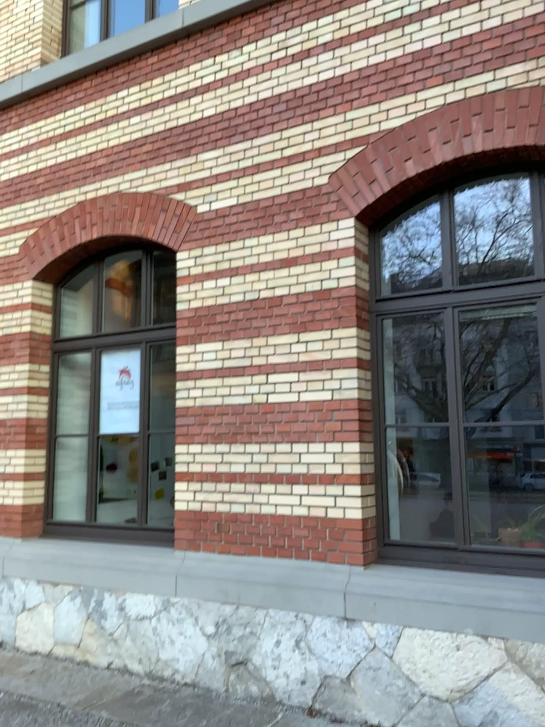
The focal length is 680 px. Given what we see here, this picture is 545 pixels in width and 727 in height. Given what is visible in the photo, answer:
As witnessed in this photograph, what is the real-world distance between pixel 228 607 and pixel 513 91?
12.7 ft

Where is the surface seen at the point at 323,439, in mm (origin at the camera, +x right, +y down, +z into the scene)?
(344, 513, 4588)

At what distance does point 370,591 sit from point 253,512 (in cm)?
103

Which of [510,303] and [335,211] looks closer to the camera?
[510,303]

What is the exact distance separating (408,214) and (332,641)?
2885mm

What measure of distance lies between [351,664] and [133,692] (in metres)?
1.45

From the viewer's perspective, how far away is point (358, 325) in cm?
456

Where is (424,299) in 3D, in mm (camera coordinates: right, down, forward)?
(1019, -426, 4520)

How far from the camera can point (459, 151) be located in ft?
14.3

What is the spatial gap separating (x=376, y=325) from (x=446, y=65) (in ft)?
5.81

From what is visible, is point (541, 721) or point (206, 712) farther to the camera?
point (206, 712)

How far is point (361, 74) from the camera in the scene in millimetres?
4814

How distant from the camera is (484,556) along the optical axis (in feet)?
13.8

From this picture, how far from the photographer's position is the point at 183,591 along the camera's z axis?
4910mm

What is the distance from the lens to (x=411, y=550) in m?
4.44

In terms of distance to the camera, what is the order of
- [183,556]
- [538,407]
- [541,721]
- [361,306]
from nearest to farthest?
[541,721] → [538,407] → [361,306] → [183,556]

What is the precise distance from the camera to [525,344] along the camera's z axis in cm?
426

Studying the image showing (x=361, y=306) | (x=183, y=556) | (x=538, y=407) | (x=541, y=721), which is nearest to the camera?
(x=541, y=721)

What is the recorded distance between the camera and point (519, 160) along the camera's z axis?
4.26 m

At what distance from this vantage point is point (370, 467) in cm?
446

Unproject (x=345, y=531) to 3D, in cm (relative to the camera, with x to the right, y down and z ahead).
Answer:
(48, 110, 445)

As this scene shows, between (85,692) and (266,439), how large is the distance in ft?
6.64
